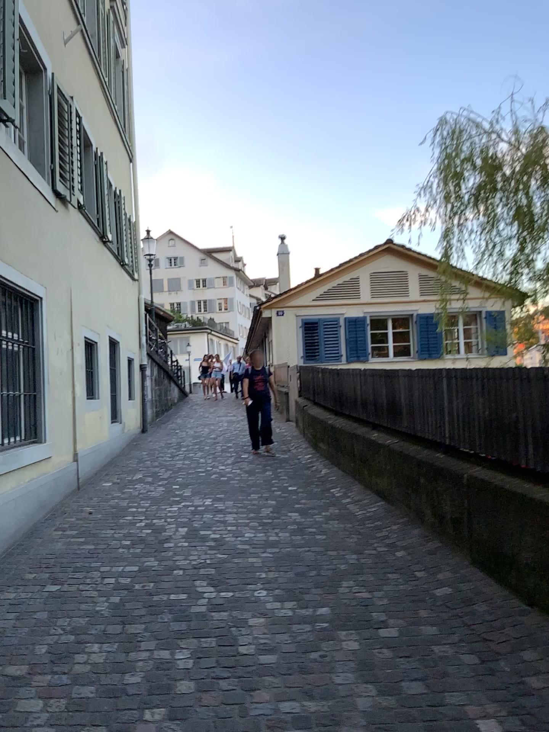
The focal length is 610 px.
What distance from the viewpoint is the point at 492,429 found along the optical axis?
3873 millimetres

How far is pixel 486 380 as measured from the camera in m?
3.93

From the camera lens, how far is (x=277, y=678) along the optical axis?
271cm

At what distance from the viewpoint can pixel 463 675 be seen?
107 inches

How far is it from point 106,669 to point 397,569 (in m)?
2.05

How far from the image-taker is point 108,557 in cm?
427

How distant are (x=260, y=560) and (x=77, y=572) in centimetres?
123

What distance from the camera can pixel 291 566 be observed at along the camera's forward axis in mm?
4152

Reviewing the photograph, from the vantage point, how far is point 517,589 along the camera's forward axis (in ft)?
11.2

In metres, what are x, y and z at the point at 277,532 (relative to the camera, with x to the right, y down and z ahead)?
(0.03, 1.42, 4.97)

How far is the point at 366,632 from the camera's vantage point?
124 inches

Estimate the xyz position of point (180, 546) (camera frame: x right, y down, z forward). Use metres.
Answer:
(-0.70, 1.41, 4.56)

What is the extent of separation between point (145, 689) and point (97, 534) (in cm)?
232

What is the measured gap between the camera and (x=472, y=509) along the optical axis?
403cm

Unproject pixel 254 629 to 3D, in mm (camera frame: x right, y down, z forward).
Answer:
(-98, 1417, 3182)
